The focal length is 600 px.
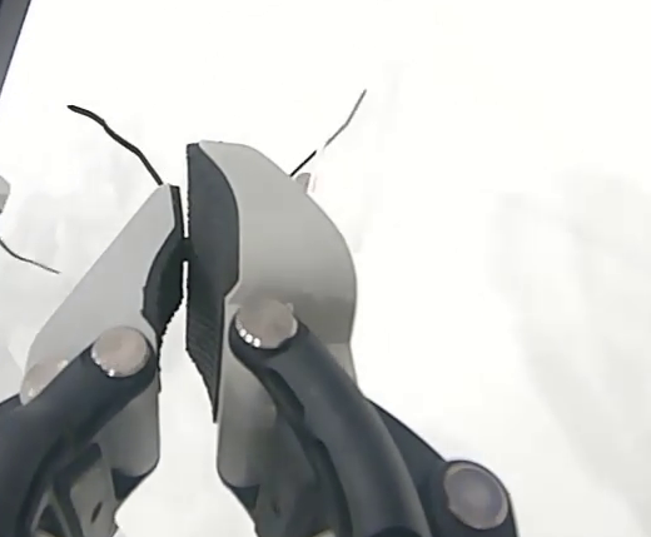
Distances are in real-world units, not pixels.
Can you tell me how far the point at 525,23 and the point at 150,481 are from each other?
31.8cm

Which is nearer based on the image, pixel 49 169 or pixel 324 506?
pixel 324 506

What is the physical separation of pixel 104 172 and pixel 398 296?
25.4 centimetres

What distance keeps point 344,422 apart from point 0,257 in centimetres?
52.1

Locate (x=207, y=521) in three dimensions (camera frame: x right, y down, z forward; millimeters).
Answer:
(-66, 135, 343)

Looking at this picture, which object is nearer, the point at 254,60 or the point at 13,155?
the point at 254,60

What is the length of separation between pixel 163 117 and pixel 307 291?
330mm

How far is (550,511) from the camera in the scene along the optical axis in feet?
0.80

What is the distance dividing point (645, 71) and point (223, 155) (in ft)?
0.61

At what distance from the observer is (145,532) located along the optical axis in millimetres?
371

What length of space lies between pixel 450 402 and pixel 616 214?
9.7cm

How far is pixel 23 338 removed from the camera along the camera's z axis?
1.555 ft

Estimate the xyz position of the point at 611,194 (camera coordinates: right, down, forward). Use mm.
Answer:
(101, -26, 233)

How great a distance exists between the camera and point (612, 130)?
9.20 inches

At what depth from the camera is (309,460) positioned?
0.08m

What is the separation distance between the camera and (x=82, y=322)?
0.09 metres

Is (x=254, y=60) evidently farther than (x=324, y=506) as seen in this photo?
Yes

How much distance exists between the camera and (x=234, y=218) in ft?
0.32

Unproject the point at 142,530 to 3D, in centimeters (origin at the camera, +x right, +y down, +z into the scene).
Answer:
(-11.0, 15.5, 37.2)

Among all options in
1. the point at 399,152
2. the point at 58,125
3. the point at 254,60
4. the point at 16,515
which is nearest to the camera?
the point at 16,515

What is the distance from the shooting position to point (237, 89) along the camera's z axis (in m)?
0.35

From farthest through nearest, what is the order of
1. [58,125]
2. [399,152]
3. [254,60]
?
[58,125] → [254,60] → [399,152]

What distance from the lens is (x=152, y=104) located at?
399 mm
